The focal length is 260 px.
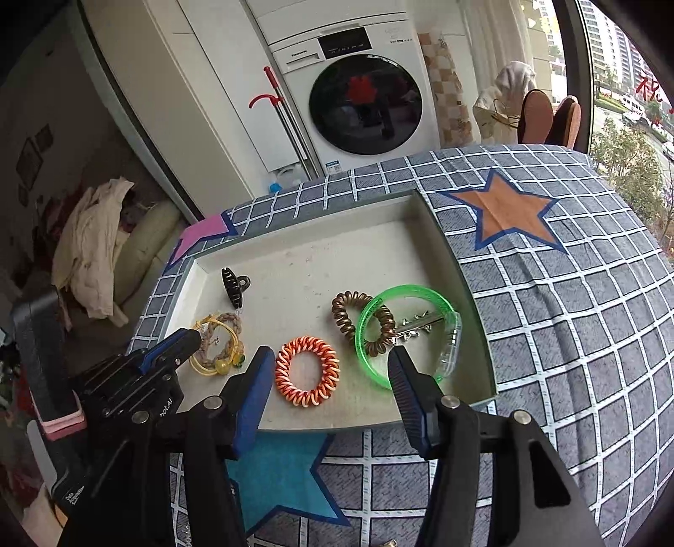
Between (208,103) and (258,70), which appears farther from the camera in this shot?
(258,70)

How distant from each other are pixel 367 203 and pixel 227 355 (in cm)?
20.3

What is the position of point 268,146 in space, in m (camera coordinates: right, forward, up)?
(-0.296, 1.085, 0.675)

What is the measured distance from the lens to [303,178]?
1.218 m

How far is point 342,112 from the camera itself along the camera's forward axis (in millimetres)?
931

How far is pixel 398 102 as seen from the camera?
2.875 ft

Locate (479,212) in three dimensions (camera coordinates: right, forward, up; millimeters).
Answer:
(162, 239, 81)

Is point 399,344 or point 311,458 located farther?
point 399,344

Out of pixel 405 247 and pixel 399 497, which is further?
pixel 405 247

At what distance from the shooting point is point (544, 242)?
189 mm

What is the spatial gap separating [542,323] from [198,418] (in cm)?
22.3

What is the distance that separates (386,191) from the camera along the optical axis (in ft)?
1.024

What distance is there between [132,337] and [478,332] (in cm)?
43.6

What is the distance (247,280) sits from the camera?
10.78 inches

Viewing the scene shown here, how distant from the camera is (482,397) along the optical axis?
0.404ft

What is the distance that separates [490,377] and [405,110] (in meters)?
1.162

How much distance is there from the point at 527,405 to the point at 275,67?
4.006 ft

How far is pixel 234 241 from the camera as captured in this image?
29.7 centimetres

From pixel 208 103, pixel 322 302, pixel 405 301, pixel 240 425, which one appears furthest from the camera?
pixel 208 103

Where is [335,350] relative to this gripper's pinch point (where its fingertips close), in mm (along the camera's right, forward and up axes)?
(3, 69, -13)

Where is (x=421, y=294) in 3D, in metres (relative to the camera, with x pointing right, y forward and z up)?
(0.065, 0.175, -0.005)

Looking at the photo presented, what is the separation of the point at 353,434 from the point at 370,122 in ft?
3.809

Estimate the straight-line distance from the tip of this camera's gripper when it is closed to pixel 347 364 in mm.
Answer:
63

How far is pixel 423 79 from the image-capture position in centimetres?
78.6

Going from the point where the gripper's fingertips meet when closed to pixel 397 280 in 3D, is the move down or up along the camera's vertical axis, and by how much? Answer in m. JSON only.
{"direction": "up", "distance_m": 0.043}

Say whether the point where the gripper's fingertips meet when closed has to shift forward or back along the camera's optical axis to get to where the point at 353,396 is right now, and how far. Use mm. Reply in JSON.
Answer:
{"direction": "forward", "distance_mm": 42}

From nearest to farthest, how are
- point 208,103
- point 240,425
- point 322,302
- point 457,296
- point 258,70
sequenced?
point 240,425, point 457,296, point 322,302, point 208,103, point 258,70
